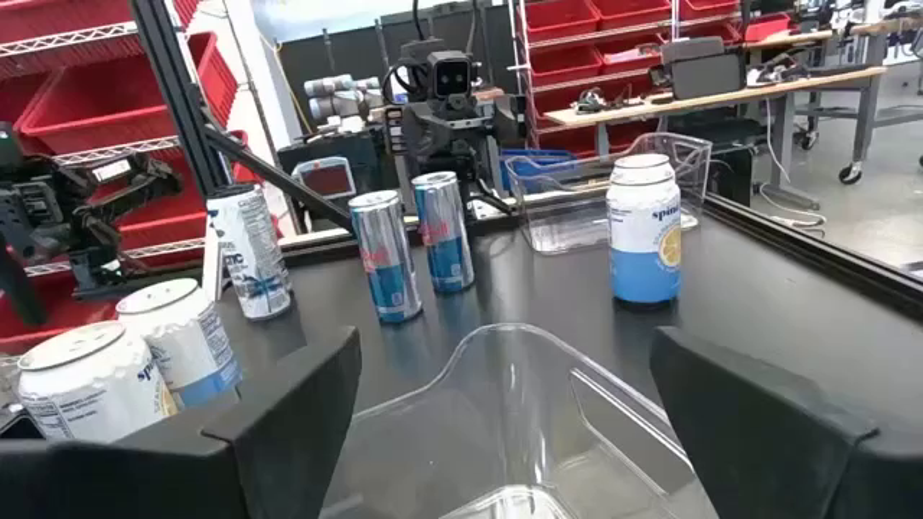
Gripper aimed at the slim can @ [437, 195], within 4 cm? no
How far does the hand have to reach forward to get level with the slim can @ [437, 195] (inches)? Roughly 16.8 in.
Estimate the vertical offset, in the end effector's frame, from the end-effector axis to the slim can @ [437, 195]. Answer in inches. 2.3 in down.
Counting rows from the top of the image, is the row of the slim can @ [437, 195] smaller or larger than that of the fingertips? Smaller.
